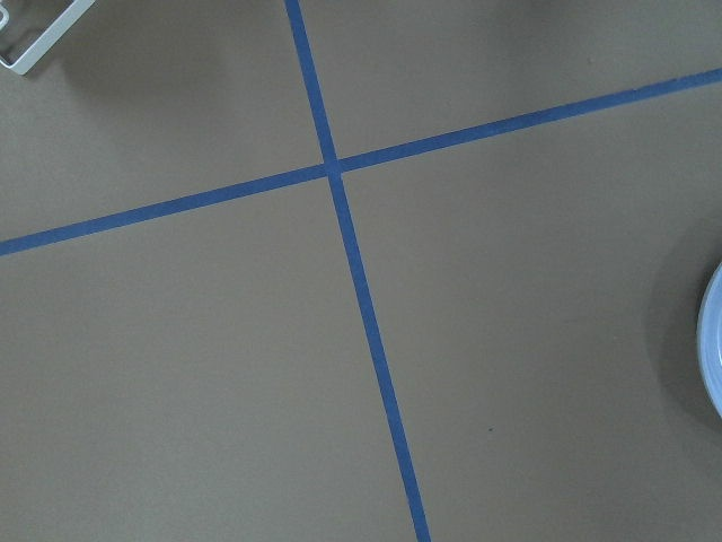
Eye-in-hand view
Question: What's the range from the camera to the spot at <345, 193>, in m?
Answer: 0.391 m

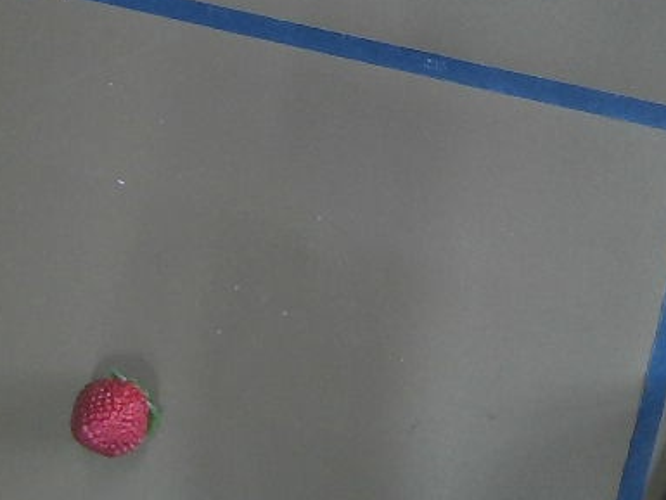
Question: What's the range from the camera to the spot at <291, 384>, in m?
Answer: 0.346 m

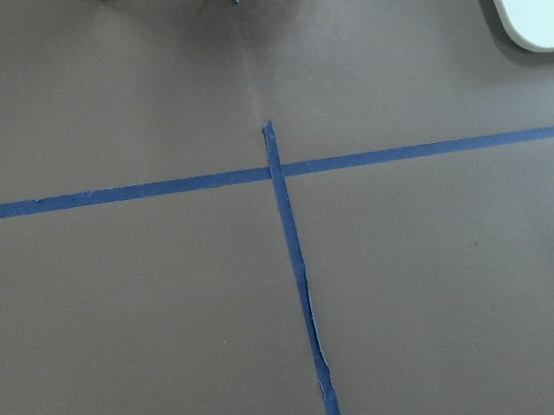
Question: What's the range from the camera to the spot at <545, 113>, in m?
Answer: 0.415 m

